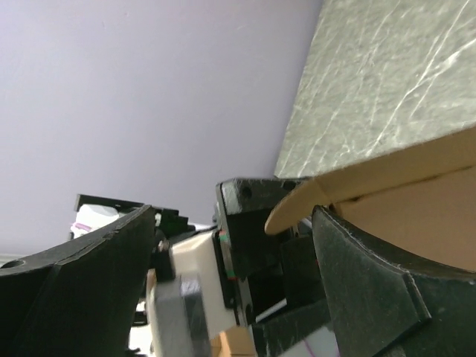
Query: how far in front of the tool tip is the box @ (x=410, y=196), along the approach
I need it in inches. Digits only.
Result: 0.5
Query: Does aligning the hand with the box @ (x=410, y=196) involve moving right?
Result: Yes
